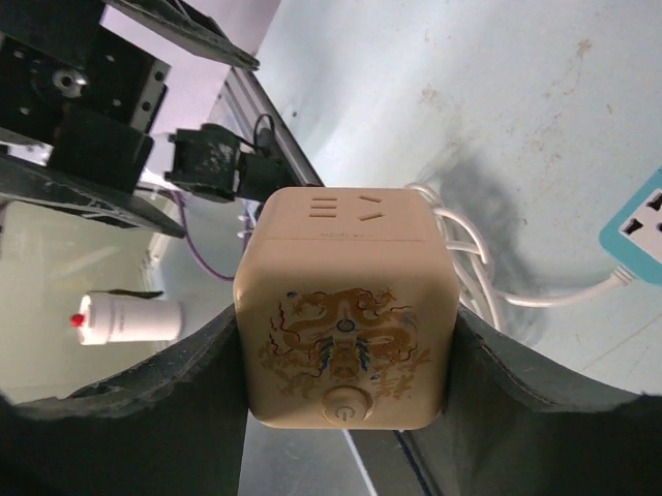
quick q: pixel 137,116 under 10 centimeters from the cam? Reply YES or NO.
NO
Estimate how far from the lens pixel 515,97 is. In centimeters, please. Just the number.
36.6
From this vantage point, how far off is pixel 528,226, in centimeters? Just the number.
34.6
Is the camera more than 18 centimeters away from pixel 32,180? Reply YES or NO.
YES
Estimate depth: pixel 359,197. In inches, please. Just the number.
5.5
